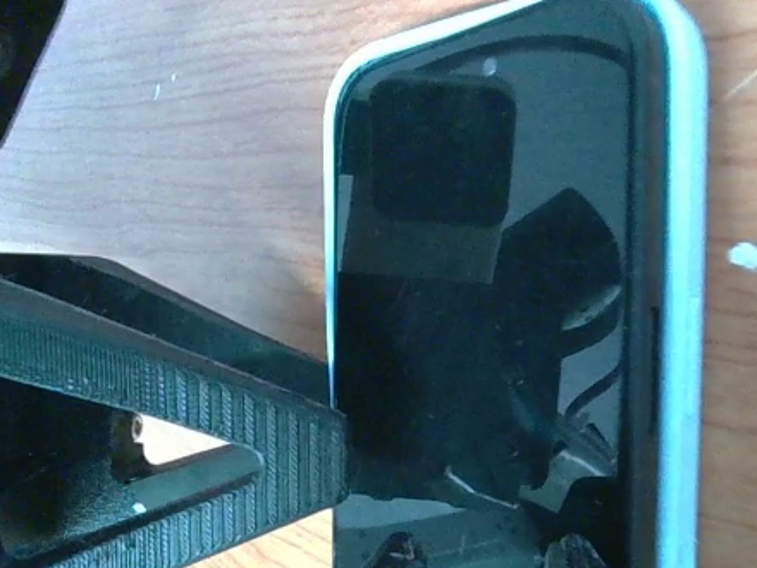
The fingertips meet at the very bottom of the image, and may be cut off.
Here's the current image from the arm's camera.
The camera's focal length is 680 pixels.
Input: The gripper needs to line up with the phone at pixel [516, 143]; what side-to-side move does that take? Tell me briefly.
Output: Probably 0.004 metres to the right.
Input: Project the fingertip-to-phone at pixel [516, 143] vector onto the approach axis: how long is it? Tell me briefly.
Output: Still 0.039 metres.
